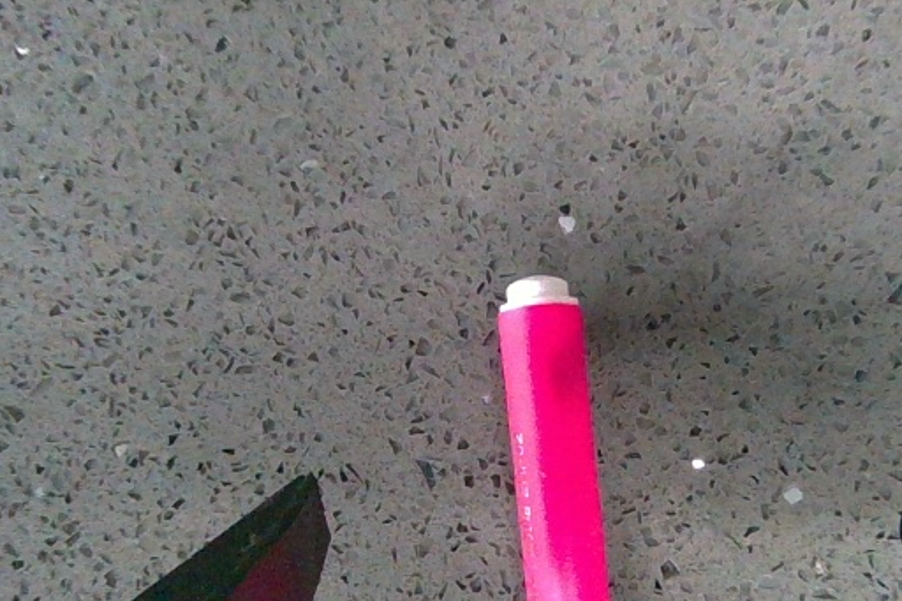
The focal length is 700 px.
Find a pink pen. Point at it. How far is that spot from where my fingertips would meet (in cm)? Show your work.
Where the fingertips would meet: at (600, 499), depth ≈ 10.0 cm
Pink pen: at (541, 319), depth ≈ 12.4 cm
Ahead = object depth - fingertip depth = 12.4 - 10.0 = 2.4 cm
Right of the fingertips ≈ -0.8 cm
Down from the fingertips ≈ -2.6 cm
Distance = √(ahead² + right² + down²) = √(2.4² + (-0.8)² + (-2.6)²) = 3.6 cm
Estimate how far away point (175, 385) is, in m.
0.14
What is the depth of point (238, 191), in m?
0.14
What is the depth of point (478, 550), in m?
0.13
